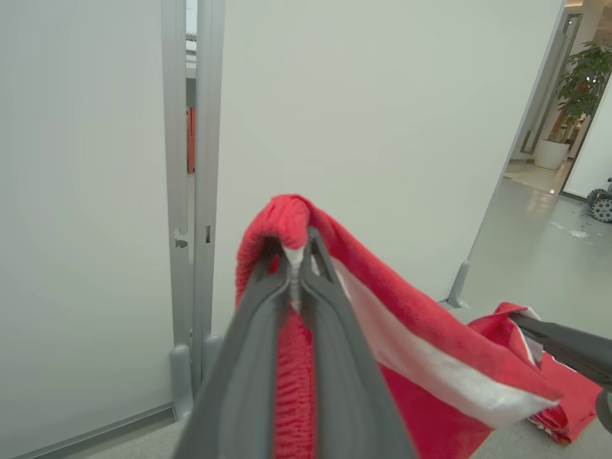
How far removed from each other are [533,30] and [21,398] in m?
1.418

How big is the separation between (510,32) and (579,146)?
4.822 m

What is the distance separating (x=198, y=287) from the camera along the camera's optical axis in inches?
23.64

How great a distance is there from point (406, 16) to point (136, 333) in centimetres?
79.0

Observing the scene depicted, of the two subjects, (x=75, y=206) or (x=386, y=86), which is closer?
(x=75, y=206)

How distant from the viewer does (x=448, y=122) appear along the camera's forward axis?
2.585 feet

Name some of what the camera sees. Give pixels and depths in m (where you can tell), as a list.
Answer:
- potted plant (581, 83): 3.968 m
- garment (417, 356)

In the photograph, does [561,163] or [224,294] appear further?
[561,163]

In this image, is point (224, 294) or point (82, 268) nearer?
point (82, 268)

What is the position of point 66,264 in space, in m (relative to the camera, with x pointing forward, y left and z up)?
(0.450, 0.370, -0.054)

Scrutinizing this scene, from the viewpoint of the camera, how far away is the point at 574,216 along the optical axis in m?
3.773

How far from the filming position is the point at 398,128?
0.702 m

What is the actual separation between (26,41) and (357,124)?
1.751ft

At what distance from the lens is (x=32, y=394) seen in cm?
50.3

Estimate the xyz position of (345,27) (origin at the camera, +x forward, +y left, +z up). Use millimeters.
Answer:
(527, -69, 351)

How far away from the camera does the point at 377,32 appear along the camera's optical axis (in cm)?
56.4

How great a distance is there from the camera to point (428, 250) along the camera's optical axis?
998mm

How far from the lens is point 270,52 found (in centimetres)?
47.9
